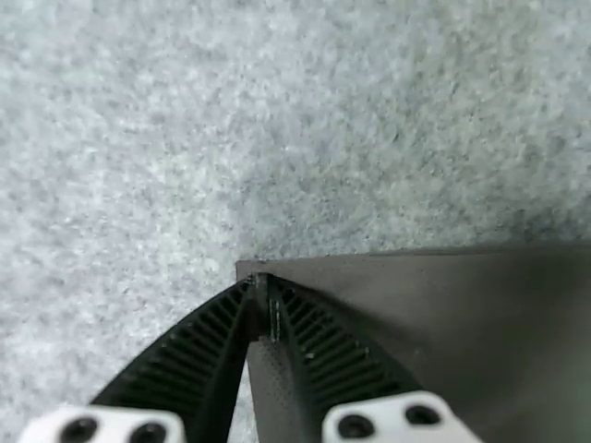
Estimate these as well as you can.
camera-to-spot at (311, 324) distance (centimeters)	10.5
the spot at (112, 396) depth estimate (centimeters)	8.0
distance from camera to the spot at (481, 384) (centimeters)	12.6
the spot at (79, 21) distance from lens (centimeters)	11.0
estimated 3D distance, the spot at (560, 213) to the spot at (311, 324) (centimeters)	8.0
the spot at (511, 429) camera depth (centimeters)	12.9
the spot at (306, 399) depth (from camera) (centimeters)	8.3
